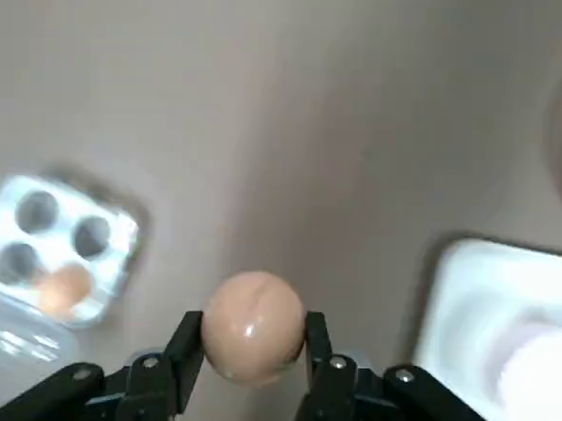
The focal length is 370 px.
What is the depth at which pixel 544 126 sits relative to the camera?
351mm

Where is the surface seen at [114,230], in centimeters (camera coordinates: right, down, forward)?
(-13.5, 1.7, 29.9)

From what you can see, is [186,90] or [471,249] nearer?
[186,90]

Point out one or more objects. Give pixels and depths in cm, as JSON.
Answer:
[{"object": "egg", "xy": [252, 326], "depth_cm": 13.0}]

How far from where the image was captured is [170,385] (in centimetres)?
10.3

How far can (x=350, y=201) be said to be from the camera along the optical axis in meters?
0.344

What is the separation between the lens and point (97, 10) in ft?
1.009

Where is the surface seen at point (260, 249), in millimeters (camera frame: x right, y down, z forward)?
(-19, 36, 342)

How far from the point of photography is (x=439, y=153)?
34.6 centimetres

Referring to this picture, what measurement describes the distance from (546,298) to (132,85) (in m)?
0.439

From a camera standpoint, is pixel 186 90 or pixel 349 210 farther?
pixel 349 210

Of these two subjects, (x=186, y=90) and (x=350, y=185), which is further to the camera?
(x=350, y=185)

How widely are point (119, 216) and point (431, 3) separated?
0.330 m

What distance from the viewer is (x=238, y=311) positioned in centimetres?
13.3

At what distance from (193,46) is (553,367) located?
0.418 m

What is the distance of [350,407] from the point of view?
0.271 ft

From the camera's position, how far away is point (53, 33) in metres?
0.307

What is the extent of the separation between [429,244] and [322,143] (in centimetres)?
14.1
